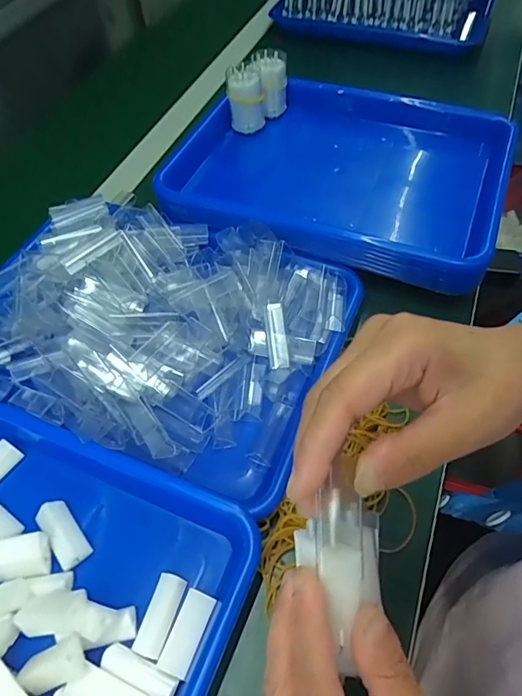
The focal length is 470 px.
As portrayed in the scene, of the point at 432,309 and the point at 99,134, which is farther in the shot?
the point at 99,134

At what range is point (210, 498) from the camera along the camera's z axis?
0.32m

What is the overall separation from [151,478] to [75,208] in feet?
0.93

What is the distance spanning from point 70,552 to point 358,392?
0.24 meters

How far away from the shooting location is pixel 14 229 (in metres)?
2.25

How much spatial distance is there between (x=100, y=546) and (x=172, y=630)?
3.01 inches

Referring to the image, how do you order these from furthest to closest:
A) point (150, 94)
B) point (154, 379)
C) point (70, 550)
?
point (150, 94), point (154, 379), point (70, 550)

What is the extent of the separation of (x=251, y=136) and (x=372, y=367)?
455 millimetres

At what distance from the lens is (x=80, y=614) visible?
0.883ft

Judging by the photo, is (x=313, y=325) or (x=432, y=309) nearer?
(x=313, y=325)

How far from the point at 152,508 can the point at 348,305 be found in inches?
9.06

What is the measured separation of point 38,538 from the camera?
1.018ft

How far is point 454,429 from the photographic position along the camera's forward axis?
196 millimetres

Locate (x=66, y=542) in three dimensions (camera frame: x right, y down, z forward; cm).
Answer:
(-13.2, 13.2, 32.0)

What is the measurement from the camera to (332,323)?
38.8 cm

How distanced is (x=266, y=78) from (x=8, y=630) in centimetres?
55.8

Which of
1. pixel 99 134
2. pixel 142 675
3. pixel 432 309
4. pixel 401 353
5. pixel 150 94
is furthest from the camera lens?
pixel 99 134

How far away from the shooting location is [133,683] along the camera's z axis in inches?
10.60

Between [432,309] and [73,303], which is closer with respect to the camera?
[73,303]

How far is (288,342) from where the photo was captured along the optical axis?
1.259 feet

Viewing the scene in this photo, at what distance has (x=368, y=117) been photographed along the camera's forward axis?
55.3 centimetres

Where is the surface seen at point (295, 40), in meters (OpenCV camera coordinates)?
(0.058, -0.507, 0.777)

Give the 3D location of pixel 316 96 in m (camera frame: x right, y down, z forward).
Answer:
(0.067, -0.303, 0.569)
